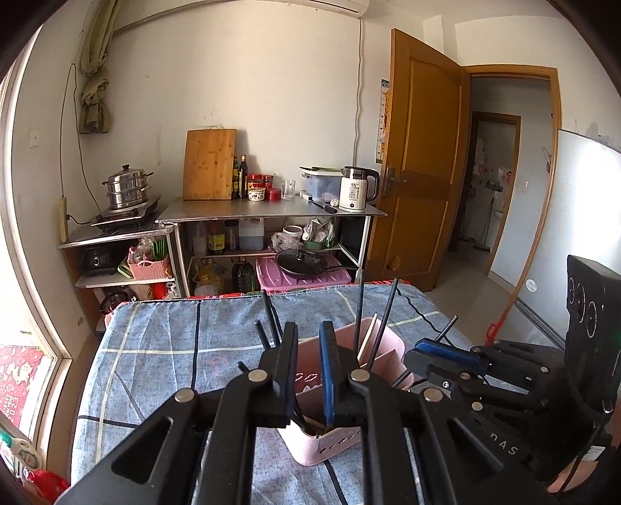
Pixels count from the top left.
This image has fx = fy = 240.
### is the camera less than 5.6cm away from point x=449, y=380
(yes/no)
No

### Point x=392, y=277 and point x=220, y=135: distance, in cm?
Around 149.5cm

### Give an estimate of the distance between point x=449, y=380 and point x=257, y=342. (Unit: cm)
Around 34.9cm

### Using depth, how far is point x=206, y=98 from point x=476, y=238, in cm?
Around 389.9cm

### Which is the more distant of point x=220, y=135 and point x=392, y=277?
Point x=392, y=277

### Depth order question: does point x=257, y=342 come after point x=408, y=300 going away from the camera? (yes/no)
No

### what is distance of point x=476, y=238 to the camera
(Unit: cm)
Around 308.5cm

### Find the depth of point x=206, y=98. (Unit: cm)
Around 106.9cm

